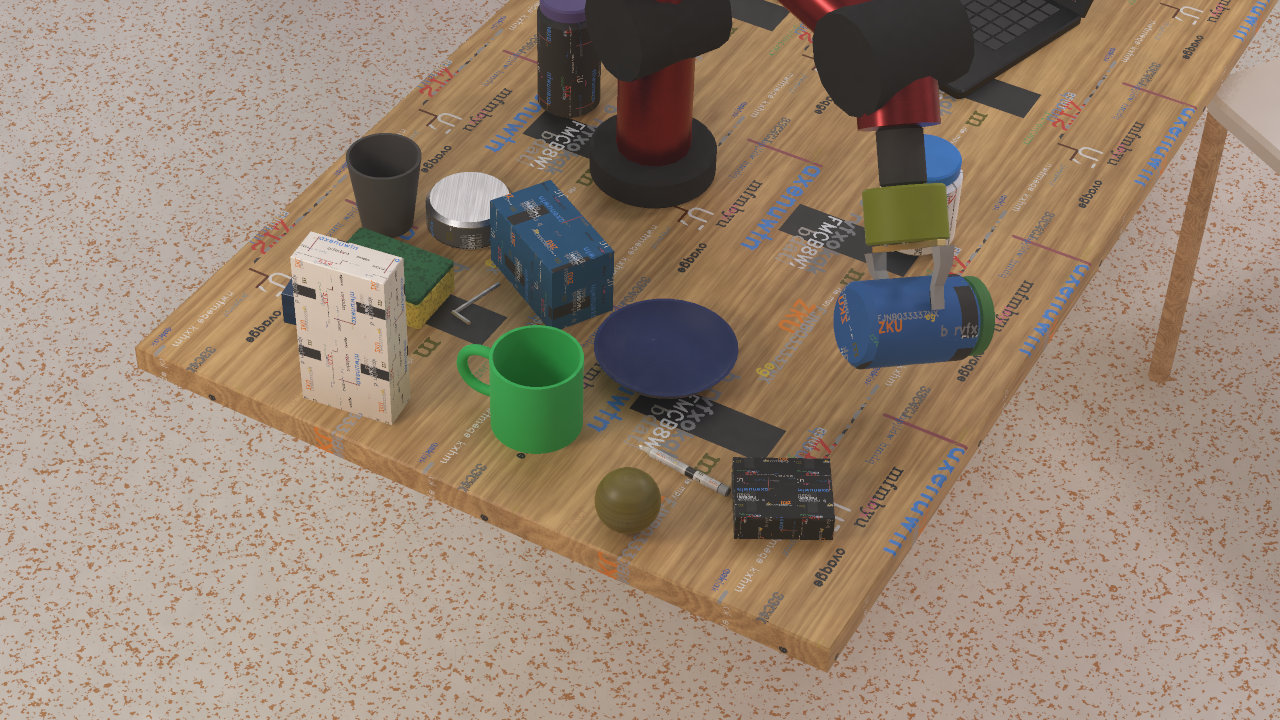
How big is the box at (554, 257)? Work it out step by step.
Real span ≈ 14.4 cm
Edge pixels: (503, 196), (601, 313)
Span in the image = √((601 − 503)² + (313 − 196)²) = 153 px
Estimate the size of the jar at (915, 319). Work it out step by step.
Real span ≈ 13.9 cm
Edge pixels: (834, 327), (994, 313)
Span in the image = √((994 − 834)² + (327 − 313)²) = 161 px
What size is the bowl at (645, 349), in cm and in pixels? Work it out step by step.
Real span ≈ 13.1 cm
Edge pixels: (594, 349), (737, 349)
Span in the image = 737 − 594 = 143 px
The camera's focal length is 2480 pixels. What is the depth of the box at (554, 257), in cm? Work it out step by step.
Depth = focal length × real span / span in the image = 2480 × 14.4 / 153 = 233.4 cm
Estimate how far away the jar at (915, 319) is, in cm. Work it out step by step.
Depth = focal length × real span / span in the image = 2480 × 13.9 / 161 = 214.1 cm
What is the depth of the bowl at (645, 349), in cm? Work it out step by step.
Depth = focal length × real span / span in the image = 2480 × 13.1 / 143 = 227.2 cm
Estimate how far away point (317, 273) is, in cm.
211.7
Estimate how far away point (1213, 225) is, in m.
3.467
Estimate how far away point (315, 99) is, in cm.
362.6
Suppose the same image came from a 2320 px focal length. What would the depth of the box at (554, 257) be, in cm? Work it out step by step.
Depth = focal length × real span / span in the image = 2320 × 14.4 / 153 = 218.4 cm
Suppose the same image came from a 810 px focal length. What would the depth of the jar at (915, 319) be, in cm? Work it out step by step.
Depth = focal length × real span / span in the image = 810 × 13.9 / 161 = 69.9 cm
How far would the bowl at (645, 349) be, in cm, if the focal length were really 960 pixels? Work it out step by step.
Depth = focal length × real span / span in the image = 960 × 13.1 / 143 = 87.9 cm
